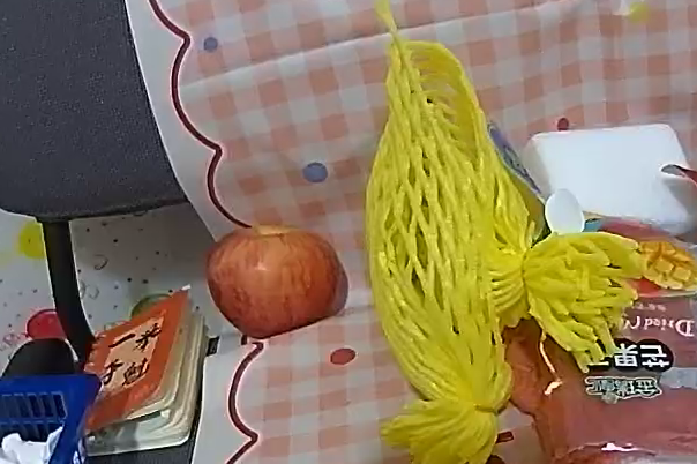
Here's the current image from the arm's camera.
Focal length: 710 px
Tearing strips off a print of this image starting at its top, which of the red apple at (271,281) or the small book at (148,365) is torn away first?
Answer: The red apple
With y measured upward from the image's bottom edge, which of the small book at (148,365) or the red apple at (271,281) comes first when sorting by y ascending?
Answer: The small book
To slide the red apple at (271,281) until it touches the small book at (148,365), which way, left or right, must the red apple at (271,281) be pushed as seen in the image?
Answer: Left
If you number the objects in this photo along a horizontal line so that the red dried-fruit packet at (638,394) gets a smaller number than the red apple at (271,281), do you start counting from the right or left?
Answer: Right
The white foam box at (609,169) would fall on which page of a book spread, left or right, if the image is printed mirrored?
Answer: Left
